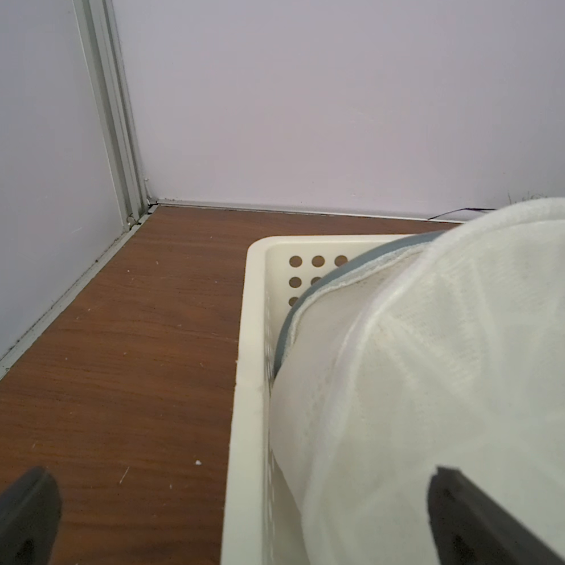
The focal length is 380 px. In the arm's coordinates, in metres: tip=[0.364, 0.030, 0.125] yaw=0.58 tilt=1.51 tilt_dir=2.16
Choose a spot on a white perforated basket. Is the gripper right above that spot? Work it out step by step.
White perforated basket: pixel (261, 531)
Where the gripper would land: (241, 531)
Offset right in the image ≈ 0.006 m
Offset up in the image ≈ 0.000 m
Image right, in the arm's axes = (cos(yaw), sin(yaw)) = (cos(0.58), sin(0.58)) = (0.836, 0.548)
Image up, in the arm's axes = (-sin(yaw), cos(yaw)) = (-0.548, 0.836)
Move = offset right × image right + offset up × image up = 0.006 × (0.836, 0.548) + 0.000 × (-0.548, 0.836) = (0.005, 0.003) m
New position = tip + move = (0.364, 0.030) + (0.005, 0.003) = (0.369, 0.033) m
Distance to move = √(0.005² + 0.003²) = 0.006 m
Lined up (within 0.02 m)? 0.006 < 0.02, so yes
